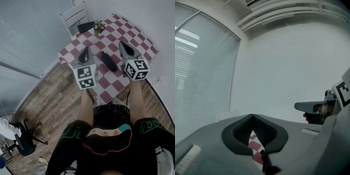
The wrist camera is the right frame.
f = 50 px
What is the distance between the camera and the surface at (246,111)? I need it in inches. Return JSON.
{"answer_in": 34.0}

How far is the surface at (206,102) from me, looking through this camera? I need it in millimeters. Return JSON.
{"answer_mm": 429}

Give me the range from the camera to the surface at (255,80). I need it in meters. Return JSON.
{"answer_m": 0.915}

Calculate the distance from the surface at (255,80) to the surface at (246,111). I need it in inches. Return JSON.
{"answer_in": 21.8}

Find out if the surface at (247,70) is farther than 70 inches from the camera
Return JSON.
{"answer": false}

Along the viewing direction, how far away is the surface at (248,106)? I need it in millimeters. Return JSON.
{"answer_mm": 867}

